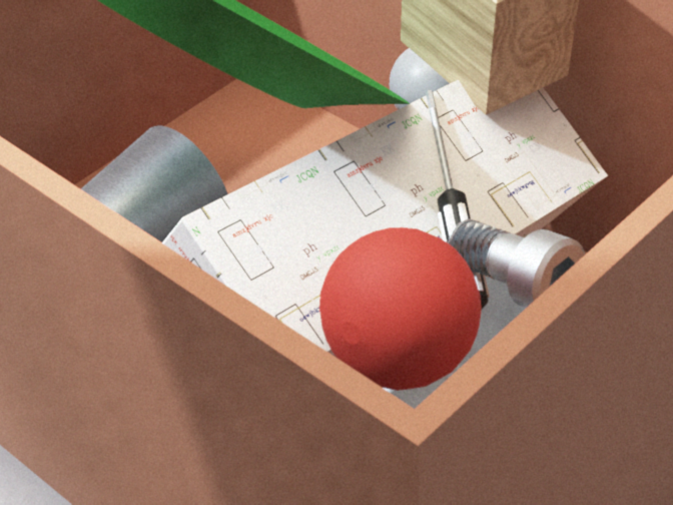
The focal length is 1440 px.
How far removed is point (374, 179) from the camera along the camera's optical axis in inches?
23.90

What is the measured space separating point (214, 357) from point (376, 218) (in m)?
0.140

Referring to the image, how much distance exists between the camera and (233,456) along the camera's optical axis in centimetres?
51.4

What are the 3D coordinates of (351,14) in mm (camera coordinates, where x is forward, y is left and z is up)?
(811, -8, 134)

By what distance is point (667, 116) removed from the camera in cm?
68.3

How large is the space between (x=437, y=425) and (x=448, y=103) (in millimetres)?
254

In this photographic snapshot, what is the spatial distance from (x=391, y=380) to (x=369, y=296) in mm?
34

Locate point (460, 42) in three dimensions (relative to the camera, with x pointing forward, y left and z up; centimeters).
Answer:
(64.0, -5.5, 9.3)

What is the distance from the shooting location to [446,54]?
655 mm

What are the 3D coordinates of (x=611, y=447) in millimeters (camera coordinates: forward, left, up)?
(547, -105, -74)

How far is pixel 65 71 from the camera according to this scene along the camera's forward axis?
795 millimetres

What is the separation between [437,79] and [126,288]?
0.270 m

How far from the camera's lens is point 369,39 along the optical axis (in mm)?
812

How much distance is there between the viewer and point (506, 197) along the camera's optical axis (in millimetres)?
637

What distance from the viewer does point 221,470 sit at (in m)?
0.529

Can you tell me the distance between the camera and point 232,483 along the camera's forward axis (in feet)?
1.734
